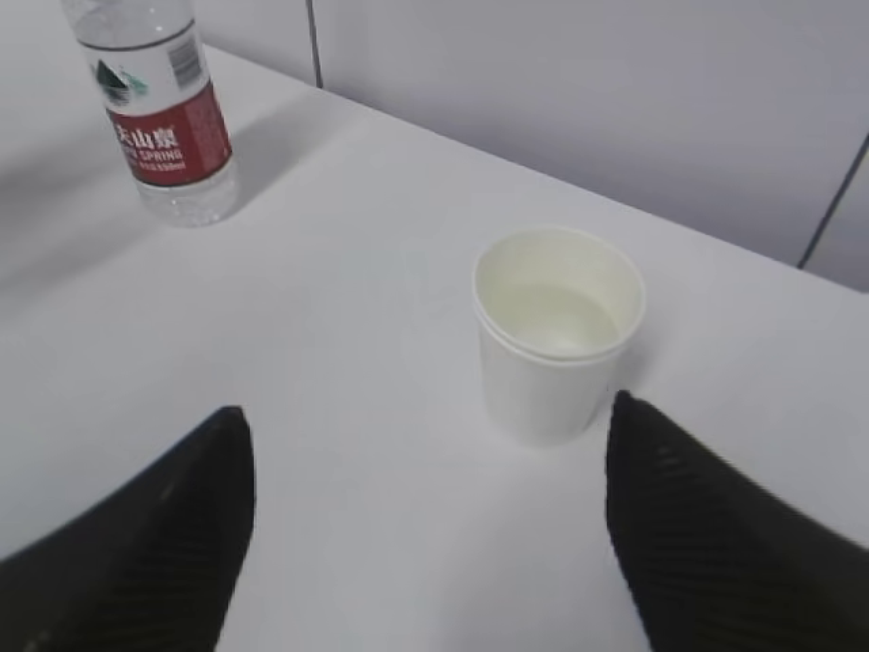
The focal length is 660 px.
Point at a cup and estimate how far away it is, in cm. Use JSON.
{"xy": [560, 298], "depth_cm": 32.5}
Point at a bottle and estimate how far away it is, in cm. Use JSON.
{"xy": [140, 44], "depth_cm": 35.8}
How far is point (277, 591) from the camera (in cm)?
28.4
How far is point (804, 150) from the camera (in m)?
0.407
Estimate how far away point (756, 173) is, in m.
0.432
